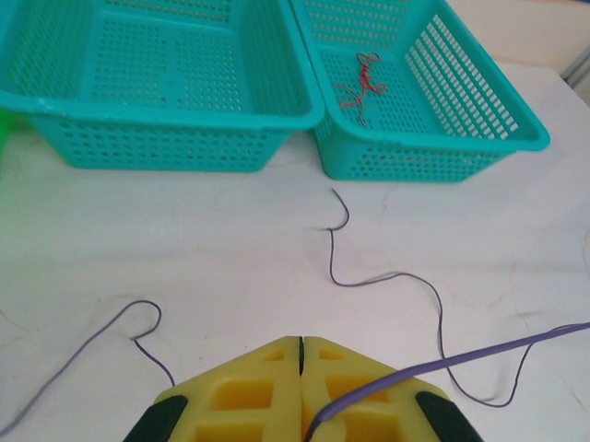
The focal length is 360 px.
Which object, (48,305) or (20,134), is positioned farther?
(20,134)

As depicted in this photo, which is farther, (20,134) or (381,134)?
(20,134)

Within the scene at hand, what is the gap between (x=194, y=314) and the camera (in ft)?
0.969

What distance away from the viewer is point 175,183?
0.362 m

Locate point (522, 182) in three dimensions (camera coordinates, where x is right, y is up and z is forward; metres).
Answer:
(0.321, 0.053, 0.509)

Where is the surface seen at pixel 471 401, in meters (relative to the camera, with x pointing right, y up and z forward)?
(0.152, -0.157, 0.311)

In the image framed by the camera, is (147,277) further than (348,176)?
No

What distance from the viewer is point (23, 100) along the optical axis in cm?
23.8

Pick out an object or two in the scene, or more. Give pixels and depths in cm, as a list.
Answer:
- teal baskets [167, 148]: 32.5 cm

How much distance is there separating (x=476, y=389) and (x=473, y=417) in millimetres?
24

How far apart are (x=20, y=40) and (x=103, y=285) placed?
20.9 centimetres

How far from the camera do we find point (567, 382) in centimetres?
34.5

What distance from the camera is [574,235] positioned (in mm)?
472

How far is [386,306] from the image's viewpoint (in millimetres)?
344

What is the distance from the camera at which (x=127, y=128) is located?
0.938 ft

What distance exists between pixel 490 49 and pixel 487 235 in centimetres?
46.9

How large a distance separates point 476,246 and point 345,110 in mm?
242

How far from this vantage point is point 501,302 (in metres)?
0.380
